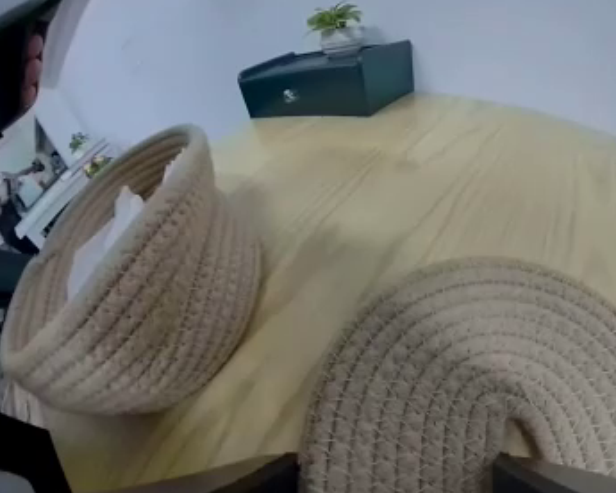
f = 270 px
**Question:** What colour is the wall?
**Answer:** White

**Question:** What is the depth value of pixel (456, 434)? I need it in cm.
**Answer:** 6.5

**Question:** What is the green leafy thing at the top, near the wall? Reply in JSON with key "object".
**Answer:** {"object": "potted plant"}

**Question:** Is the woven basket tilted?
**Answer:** Yes, it is.

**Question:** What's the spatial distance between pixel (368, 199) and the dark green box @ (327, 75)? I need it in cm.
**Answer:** 23.6

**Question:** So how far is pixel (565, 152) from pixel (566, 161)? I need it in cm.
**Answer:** 2.2

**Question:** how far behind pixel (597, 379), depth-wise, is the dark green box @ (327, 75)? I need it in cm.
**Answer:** 30.3

